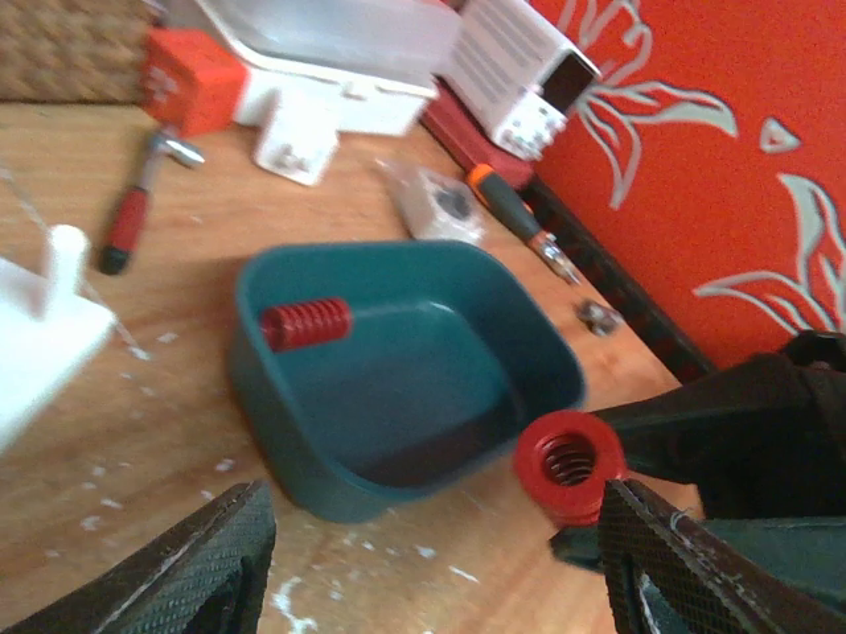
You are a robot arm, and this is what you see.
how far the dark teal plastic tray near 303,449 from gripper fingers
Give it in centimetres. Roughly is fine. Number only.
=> 15
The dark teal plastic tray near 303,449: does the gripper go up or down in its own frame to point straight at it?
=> down
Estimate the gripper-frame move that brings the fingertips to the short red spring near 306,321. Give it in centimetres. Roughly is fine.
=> left: 8, down: 7 and forward: 22
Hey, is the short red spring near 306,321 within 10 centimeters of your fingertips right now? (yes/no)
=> no
